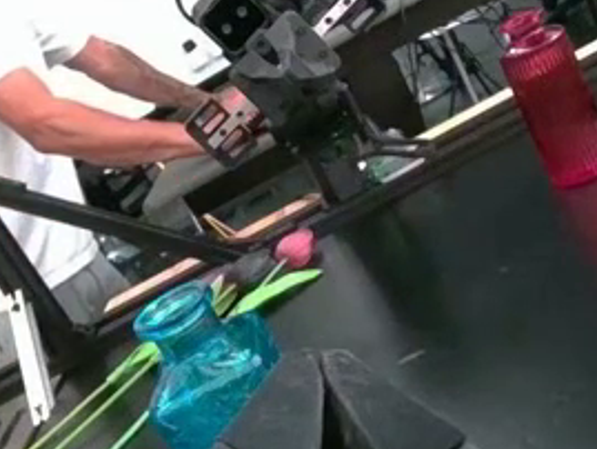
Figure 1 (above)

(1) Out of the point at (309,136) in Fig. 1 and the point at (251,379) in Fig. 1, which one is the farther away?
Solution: The point at (309,136) in Fig. 1
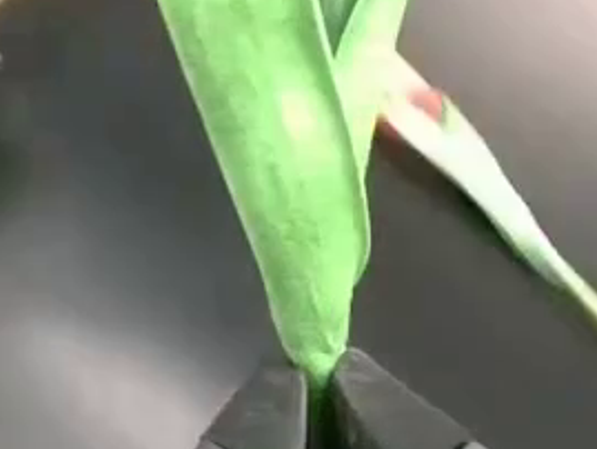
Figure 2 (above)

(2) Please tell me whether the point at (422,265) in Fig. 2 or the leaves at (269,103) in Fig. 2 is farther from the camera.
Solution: The point at (422,265) in Fig. 2
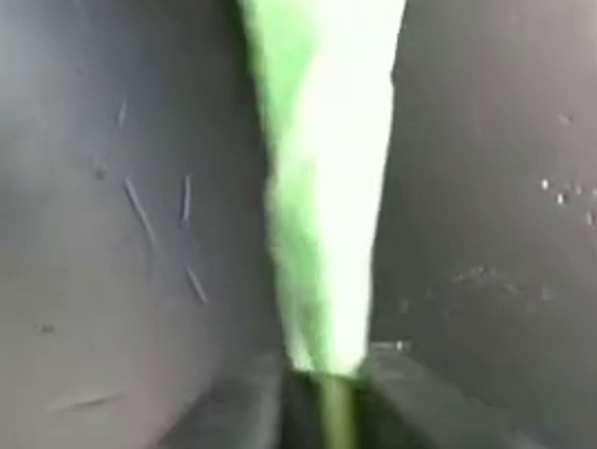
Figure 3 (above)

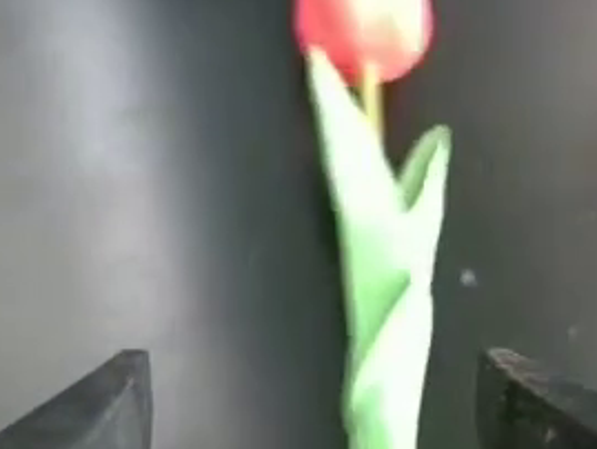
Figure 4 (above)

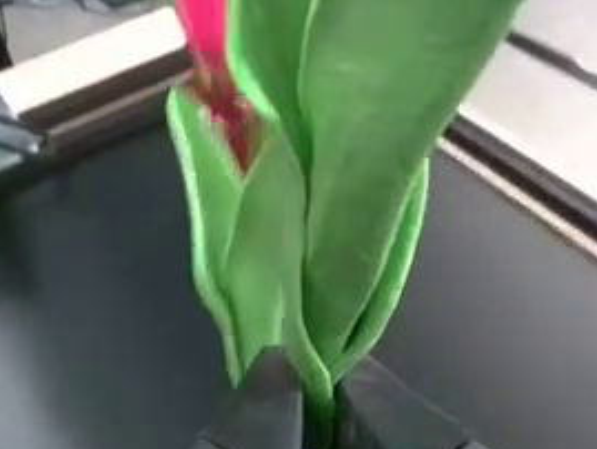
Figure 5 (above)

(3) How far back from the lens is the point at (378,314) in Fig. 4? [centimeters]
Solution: ~16.6 cm
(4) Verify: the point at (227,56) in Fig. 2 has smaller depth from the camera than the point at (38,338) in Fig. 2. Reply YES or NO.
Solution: YES
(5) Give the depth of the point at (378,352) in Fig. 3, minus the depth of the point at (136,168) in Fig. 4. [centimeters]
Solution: -9.2 cm
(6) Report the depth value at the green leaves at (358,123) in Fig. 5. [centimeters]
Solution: ~8.5 cm
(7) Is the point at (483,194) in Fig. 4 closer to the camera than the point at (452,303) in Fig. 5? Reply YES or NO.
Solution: YES
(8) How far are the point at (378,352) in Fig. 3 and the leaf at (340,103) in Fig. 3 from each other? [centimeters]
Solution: ~3.9 cm
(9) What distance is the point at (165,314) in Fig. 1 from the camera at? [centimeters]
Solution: ~37.8 cm
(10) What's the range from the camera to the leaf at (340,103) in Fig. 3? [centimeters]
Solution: ~11.4 cm
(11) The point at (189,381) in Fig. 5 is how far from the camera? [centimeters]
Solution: ~45.1 cm
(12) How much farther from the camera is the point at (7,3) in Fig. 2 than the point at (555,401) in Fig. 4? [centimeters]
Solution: 52.0 cm
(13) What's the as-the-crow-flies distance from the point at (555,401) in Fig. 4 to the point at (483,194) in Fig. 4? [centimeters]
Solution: ~11.8 cm
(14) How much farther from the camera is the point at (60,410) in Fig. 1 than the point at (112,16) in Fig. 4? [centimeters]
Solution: 46.6 cm
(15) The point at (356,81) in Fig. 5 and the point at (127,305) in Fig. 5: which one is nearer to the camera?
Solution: The point at (356,81) in Fig. 5
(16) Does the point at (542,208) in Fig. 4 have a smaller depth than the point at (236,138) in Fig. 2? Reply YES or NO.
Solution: NO
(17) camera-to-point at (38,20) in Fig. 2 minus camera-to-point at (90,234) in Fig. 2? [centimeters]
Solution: ~15.5 cm
